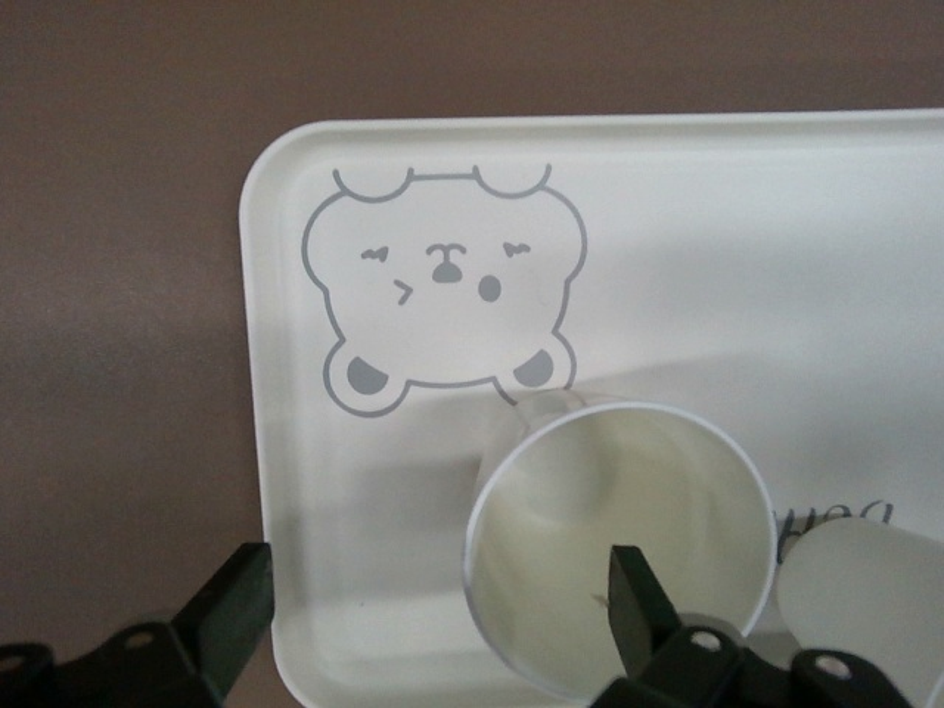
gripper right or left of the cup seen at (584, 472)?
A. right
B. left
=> B
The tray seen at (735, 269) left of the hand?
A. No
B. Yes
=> A
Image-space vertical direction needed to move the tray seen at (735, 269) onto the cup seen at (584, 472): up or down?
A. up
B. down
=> B
